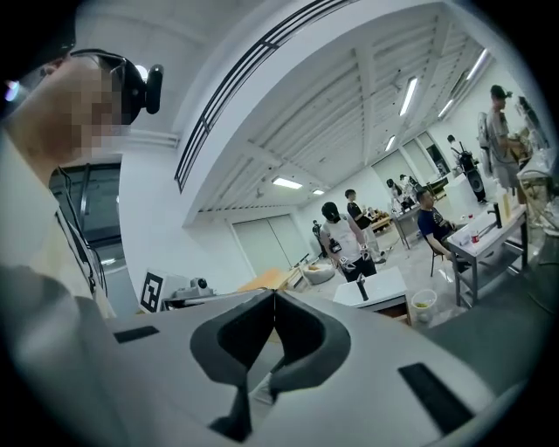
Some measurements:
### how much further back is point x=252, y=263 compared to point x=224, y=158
Roughly 187 centimetres.

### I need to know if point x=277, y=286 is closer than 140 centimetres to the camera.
Nope.

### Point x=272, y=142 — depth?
Roughly 183 centimetres.

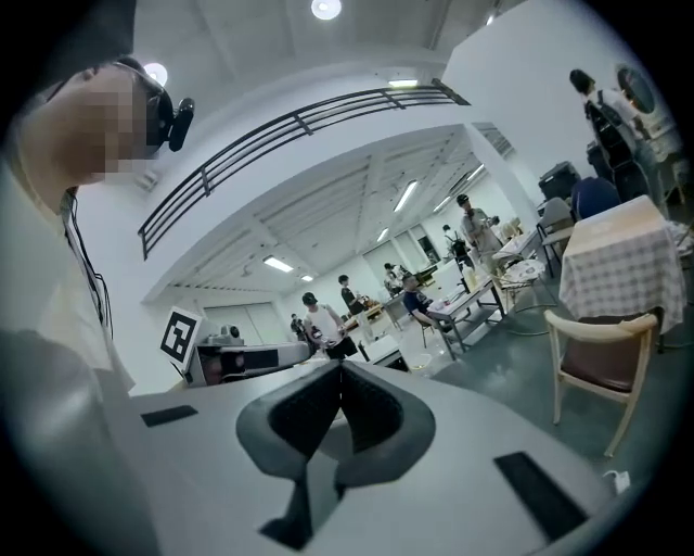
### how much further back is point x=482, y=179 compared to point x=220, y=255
Roughly 135 centimetres.

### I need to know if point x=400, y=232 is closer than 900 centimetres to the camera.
Yep.

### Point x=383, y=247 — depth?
Roughly 467 centimetres.

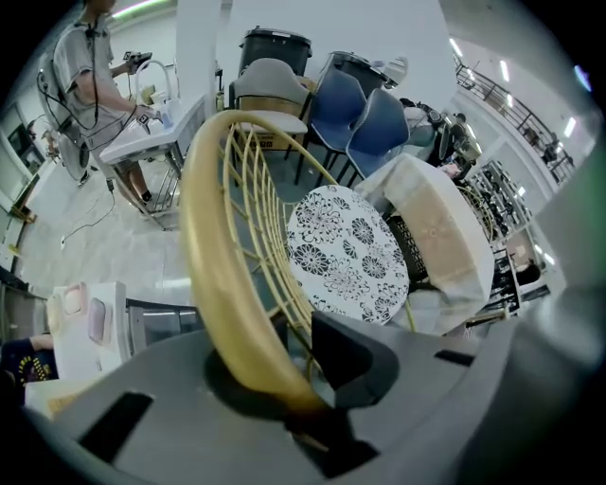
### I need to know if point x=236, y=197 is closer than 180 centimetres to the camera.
Yep.

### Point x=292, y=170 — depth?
Roughly 115 centimetres.

